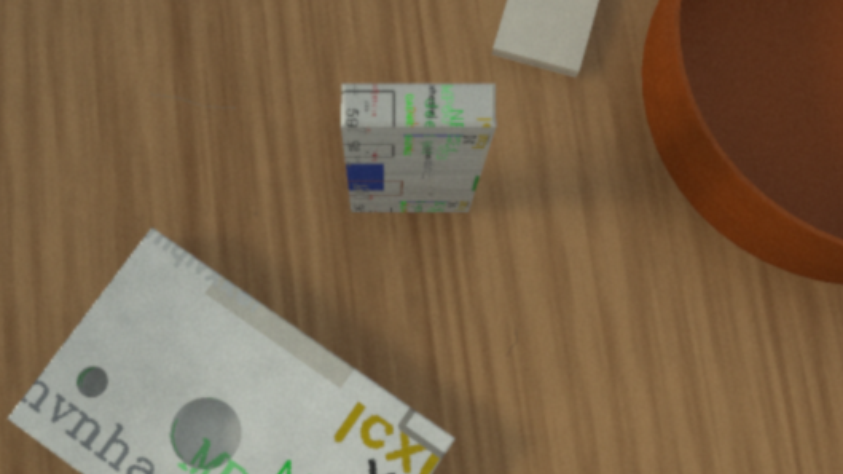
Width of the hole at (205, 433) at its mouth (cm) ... 1.9
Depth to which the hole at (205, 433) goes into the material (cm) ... 0.9
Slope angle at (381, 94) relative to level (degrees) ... 1
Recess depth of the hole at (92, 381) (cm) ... 0.7
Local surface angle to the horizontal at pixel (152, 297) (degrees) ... 0
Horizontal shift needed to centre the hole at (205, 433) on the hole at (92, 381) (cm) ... 3.4
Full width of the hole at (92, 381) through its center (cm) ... 0.9
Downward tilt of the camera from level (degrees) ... 75
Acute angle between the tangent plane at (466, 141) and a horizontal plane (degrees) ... 90
